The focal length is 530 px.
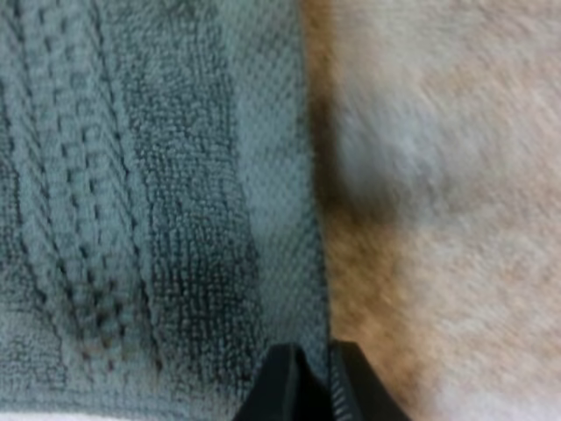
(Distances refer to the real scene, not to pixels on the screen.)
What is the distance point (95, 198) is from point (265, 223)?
40mm

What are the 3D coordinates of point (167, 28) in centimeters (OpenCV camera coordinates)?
(-2.5, -3.9, 11.1)

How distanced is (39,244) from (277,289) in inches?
2.31

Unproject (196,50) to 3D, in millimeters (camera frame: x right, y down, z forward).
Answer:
(-19, -35, 113)

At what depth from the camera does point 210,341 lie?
4.98 inches

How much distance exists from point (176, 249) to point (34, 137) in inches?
1.63

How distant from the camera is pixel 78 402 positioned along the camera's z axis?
0.14 m

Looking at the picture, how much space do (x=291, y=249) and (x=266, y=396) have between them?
39 mm

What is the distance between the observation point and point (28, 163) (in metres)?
0.12

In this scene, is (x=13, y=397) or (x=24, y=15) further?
(x=13, y=397)

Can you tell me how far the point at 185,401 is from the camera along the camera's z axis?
0.13 metres

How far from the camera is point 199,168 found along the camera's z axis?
0.12 metres

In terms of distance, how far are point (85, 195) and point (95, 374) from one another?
0.151ft

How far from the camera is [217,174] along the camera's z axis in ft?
0.40

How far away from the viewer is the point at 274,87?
0.369 ft

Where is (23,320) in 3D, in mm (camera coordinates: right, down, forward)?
(-65, 25, 133)

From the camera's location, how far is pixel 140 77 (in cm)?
11.6

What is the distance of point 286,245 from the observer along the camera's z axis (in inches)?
4.65

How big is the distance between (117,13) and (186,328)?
71 mm
